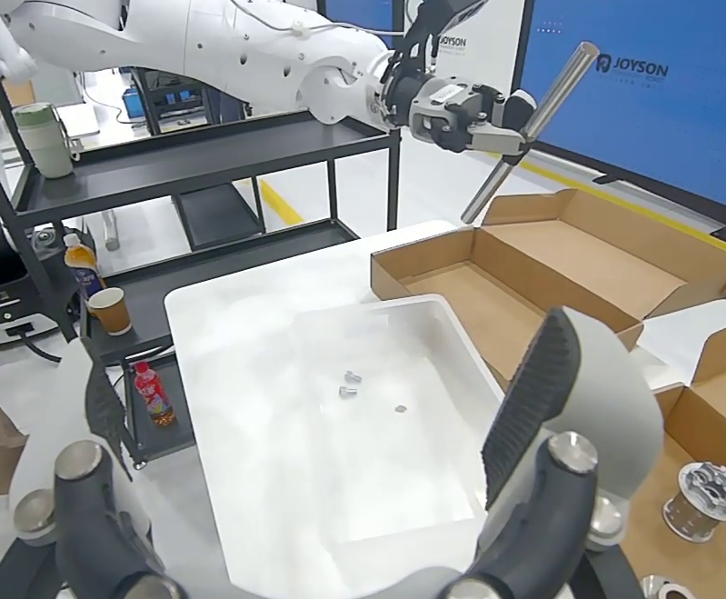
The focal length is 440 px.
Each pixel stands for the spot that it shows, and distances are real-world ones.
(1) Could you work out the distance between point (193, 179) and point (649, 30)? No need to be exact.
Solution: 230 centimetres
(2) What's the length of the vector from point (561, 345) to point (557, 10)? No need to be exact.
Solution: 300 centimetres
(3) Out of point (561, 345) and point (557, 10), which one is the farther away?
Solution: point (557, 10)
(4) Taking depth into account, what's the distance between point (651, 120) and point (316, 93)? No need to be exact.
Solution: 230 centimetres
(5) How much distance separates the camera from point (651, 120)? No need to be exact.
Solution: 216 centimetres
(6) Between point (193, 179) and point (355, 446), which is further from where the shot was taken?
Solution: point (193, 179)
